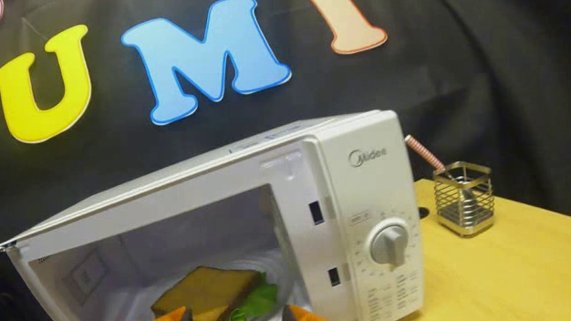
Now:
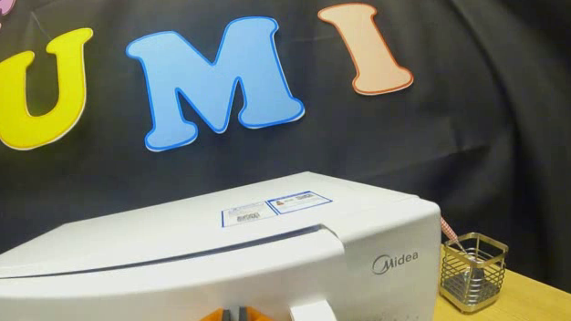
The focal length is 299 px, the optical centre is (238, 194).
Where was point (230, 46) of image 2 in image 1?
[215, 24]
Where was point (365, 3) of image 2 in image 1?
out of view
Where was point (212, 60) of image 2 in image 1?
[201, 39]
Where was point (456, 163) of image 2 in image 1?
[438, 107]
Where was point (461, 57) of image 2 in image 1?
[430, 13]
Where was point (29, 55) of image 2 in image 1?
[29, 56]
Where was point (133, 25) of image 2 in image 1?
[123, 17]
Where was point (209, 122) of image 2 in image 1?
[206, 93]
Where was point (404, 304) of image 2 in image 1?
[387, 196]
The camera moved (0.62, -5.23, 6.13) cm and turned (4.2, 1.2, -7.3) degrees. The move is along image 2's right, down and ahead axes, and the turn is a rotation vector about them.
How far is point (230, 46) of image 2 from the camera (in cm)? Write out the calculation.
Same point in image 1: (215, 24)
Lens distortion: too large to triangulate
Depth ≈ 58.6 cm
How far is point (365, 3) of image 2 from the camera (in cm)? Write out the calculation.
Same point in image 1: out of view, so can't triangulate
Depth ≈ 57.2 cm
